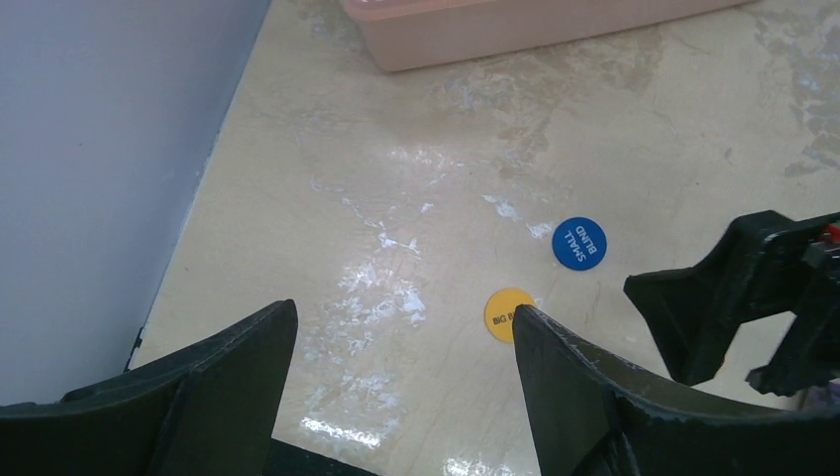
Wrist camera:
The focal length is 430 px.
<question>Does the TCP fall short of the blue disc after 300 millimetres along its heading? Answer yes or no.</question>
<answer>no</answer>
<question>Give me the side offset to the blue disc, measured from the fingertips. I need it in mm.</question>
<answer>147 millimetres right to line up with the blue disc.</answer>
